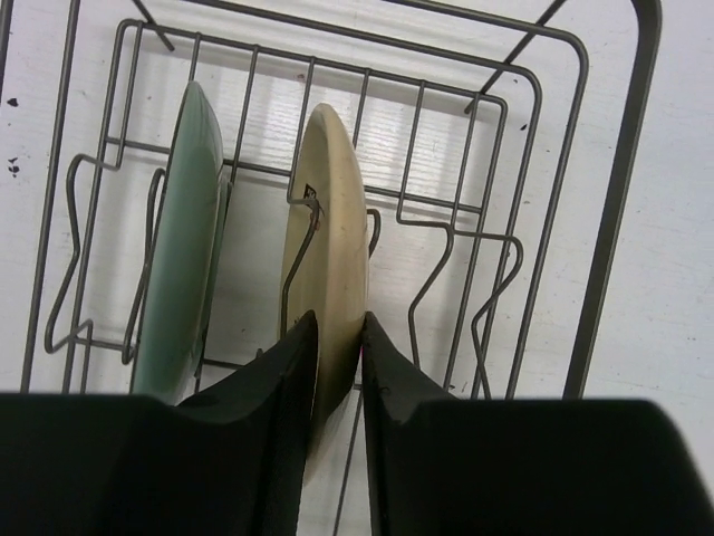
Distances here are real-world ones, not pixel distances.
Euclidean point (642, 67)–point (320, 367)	27.1 cm
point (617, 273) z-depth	27.1 cm
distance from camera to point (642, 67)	26.0 cm
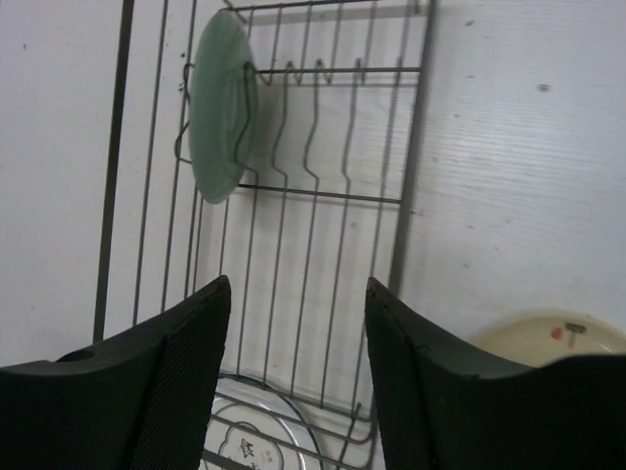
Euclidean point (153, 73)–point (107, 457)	47.8 cm
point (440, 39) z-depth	33.9 cm
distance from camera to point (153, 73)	46.0 cm
